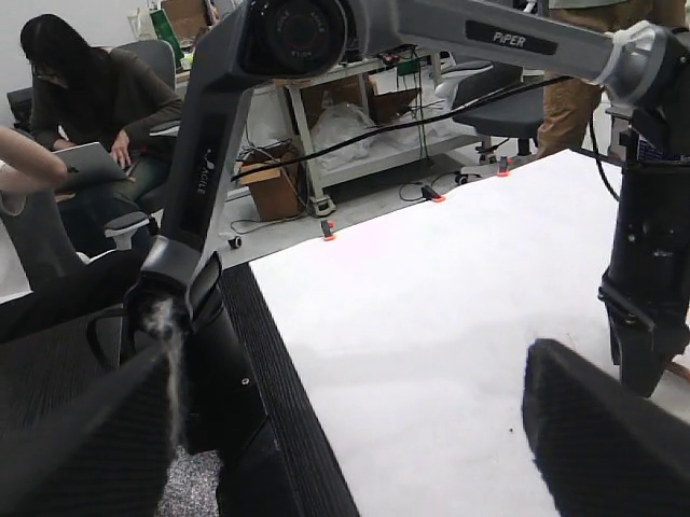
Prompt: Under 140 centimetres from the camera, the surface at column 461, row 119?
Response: no

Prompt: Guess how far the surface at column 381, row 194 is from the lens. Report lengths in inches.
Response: 115.0 inches

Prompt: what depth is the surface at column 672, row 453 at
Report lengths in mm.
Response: 71 millimetres

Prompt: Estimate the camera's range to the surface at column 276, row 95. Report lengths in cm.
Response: 310.4 centimetres

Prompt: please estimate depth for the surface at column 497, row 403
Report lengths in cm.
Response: 50.3 centimetres

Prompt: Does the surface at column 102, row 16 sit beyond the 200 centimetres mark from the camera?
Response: yes

